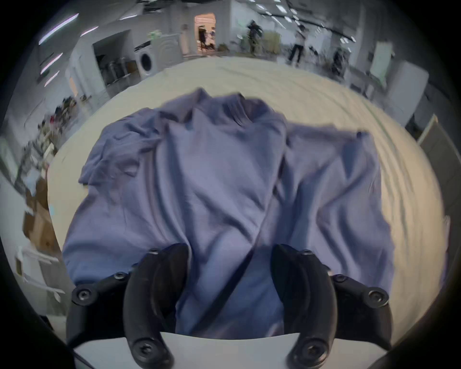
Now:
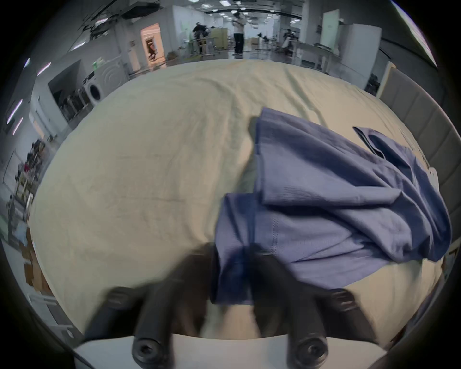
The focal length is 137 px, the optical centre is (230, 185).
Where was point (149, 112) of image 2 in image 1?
[312, 106]
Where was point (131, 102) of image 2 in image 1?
[255, 76]
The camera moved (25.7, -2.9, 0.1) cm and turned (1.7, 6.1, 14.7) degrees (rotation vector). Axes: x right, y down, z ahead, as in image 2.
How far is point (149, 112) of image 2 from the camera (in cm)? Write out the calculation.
Same point in image 1: (312, 106)
Lens distortion: too large to triangulate
Depth by eye ≈ 22.3 cm
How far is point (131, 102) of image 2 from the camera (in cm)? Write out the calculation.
Same point in image 1: (255, 76)
Lens distortion: too large to triangulate
Depth by eye ≈ 28.5 cm
